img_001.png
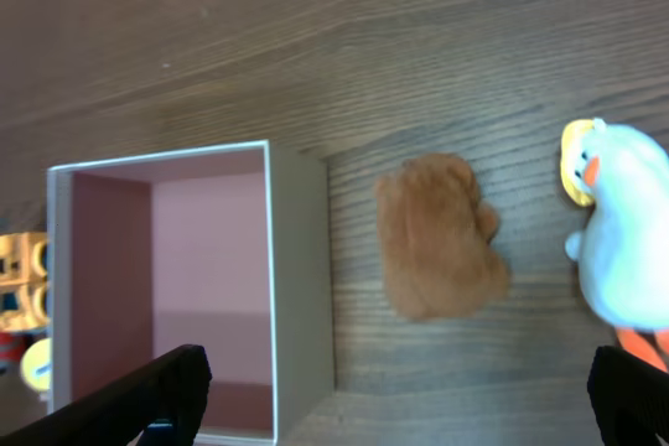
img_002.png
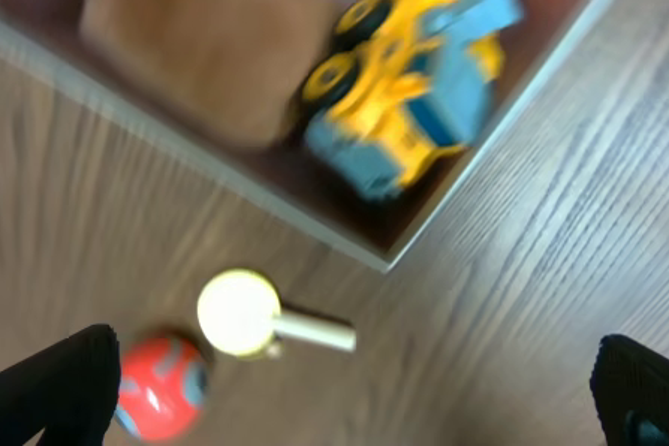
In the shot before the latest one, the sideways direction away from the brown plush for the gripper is left.
